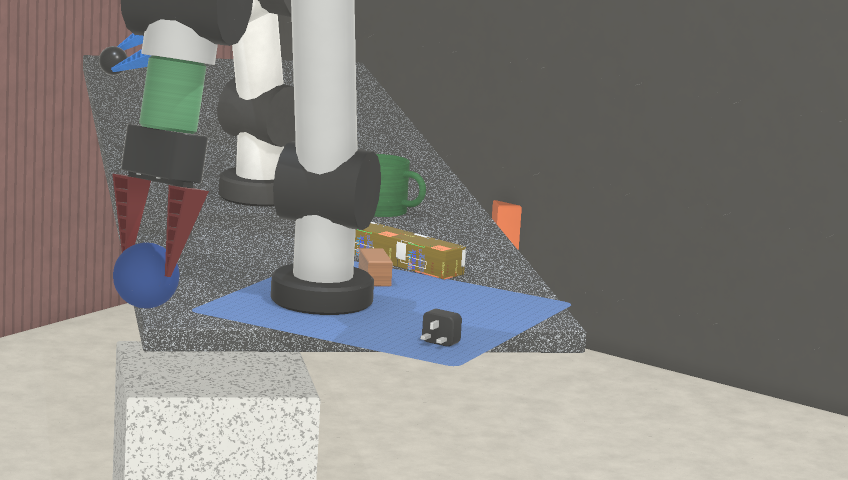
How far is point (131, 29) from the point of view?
245.2 centimetres

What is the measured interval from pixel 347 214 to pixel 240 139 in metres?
0.609

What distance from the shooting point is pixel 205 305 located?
2959 mm

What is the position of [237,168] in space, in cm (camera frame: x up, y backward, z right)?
(10.6, -351.2, -27.7)

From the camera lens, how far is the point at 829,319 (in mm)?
5678

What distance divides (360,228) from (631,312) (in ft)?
10.261

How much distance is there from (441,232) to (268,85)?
337mm

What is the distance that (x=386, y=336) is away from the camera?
2875 millimetres

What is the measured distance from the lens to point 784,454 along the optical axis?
5394 millimetres

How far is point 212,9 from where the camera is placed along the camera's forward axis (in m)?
2.397

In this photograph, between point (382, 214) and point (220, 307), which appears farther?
point (382, 214)

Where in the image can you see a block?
[376,265]

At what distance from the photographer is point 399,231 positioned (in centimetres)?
322.2

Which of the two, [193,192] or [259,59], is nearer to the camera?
[193,192]

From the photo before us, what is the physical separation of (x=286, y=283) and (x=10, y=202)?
301.0 centimetres

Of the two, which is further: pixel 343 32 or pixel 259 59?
pixel 259 59

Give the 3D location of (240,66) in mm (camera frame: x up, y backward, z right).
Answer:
(253, -3449, -268)

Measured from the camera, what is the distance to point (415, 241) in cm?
317.5
